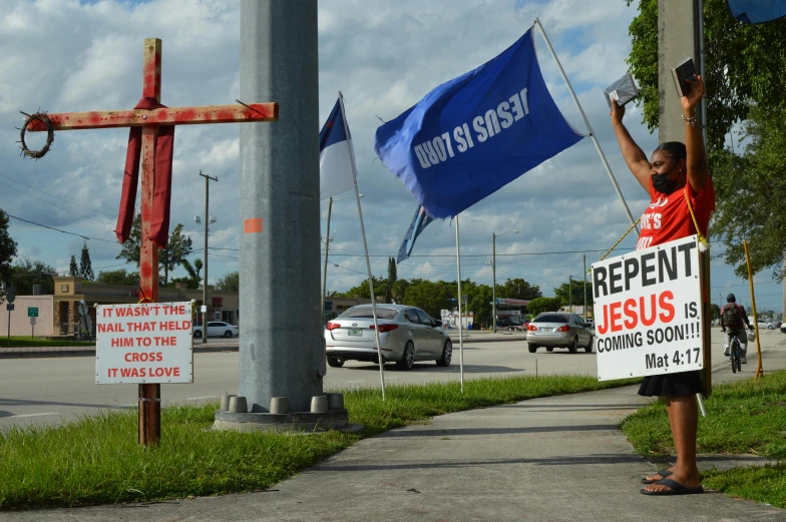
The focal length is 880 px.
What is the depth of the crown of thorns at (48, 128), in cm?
654.3
